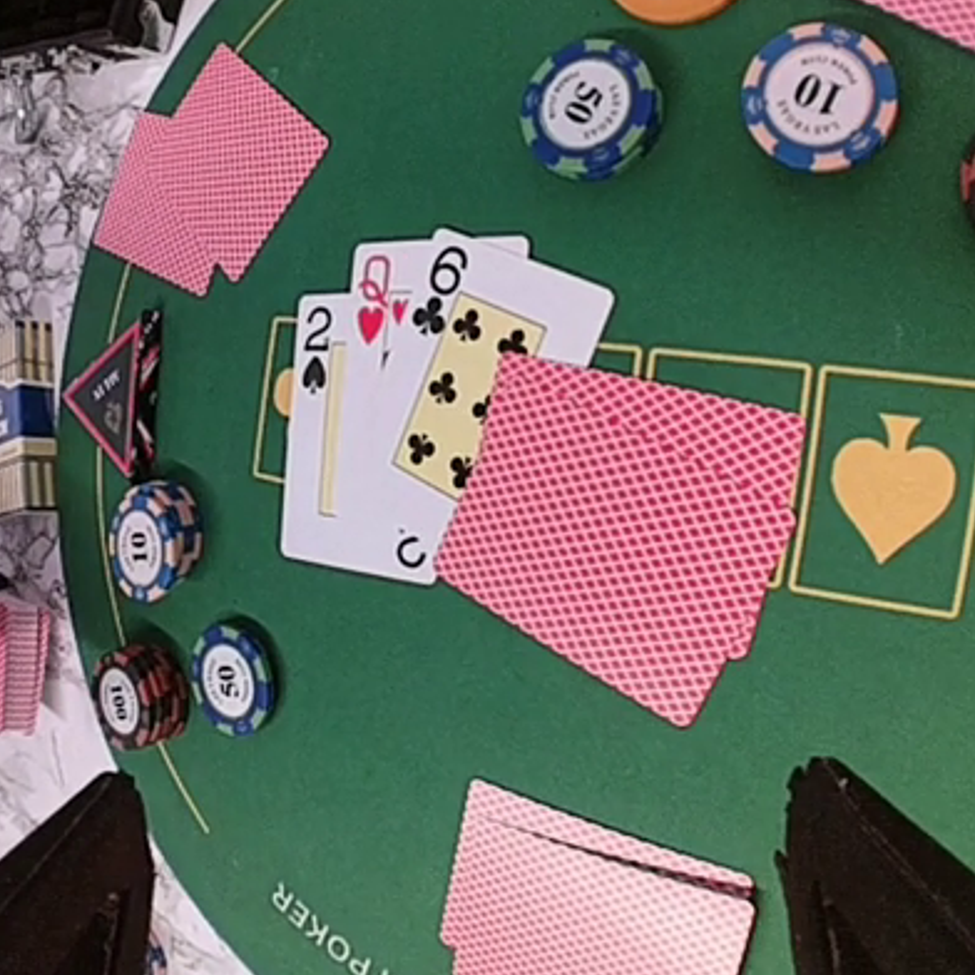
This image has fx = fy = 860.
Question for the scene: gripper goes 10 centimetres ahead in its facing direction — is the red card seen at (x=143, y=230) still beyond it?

Yes.

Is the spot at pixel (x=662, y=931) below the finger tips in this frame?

Yes.

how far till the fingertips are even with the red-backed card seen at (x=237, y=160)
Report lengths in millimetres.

257

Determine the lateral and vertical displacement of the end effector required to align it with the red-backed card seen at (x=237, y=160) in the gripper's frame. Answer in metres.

left 0.085 and up 0.031

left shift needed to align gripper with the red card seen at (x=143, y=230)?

Yes.

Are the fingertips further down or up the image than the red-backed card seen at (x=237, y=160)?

Down.

